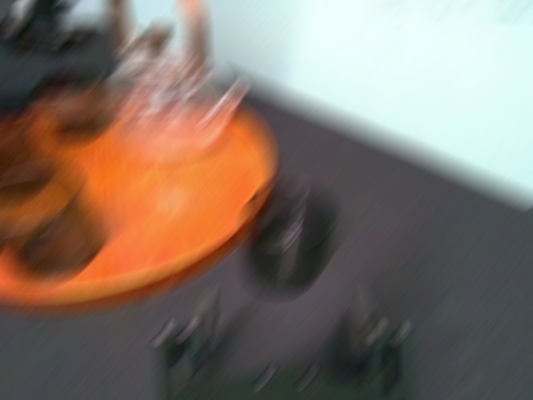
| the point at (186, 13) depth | 288 mm. |
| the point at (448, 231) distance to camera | 316 mm. |
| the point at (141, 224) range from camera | 297 mm. |
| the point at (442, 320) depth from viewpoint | 244 mm. |
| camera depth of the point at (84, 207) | 246 mm. |
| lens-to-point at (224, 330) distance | 229 mm. |
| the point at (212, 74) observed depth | 354 mm. |
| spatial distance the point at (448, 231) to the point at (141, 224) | 290 mm. |
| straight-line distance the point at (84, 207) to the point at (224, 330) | 139 mm. |
